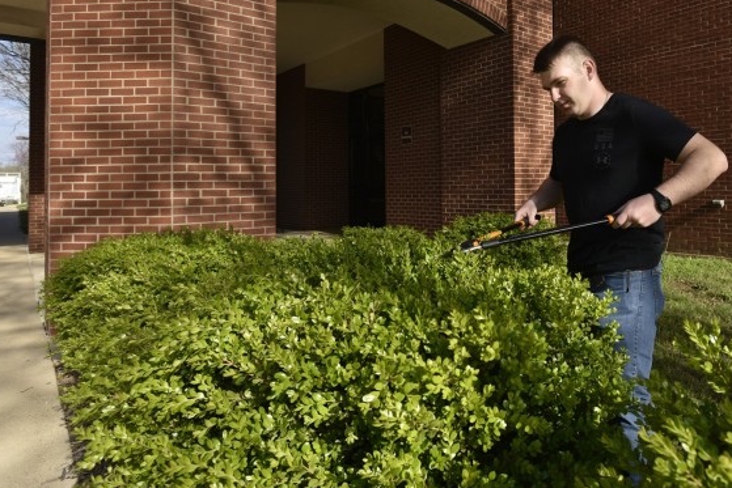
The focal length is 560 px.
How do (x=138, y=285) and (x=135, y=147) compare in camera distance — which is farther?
(x=135, y=147)

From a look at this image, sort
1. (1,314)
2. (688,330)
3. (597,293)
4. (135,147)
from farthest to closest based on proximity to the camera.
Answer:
1. (1,314)
2. (135,147)
3. (597,293)
4. (688,330)

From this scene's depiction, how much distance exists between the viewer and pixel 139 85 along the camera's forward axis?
563 centimetres

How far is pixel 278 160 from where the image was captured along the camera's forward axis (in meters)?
17.4

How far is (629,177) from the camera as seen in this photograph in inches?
102

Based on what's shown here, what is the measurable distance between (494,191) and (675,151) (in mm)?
6625

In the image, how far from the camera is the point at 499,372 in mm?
1836

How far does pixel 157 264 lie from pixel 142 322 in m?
0.81

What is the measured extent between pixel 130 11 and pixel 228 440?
17.1 feet

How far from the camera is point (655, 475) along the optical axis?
3.49ft

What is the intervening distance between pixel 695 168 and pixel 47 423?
13.1ft

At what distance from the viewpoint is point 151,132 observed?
5664 mm

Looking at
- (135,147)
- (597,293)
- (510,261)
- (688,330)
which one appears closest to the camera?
(688,330)

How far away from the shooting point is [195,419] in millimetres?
2075

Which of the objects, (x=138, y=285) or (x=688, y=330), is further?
(x=138, y=285)

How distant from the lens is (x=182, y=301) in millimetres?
2909

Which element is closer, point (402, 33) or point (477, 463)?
point (477, 463)

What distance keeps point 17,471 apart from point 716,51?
1060cm

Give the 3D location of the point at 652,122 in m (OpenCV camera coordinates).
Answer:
(1.31, -0.56, 2.52)

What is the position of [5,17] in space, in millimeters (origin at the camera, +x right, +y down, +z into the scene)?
(-6565, -4134, 10348)

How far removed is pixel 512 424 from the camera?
1.66 metres

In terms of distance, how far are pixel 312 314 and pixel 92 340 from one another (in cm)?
159

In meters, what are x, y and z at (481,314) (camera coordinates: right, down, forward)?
(0.38, 0.23, 1.84)
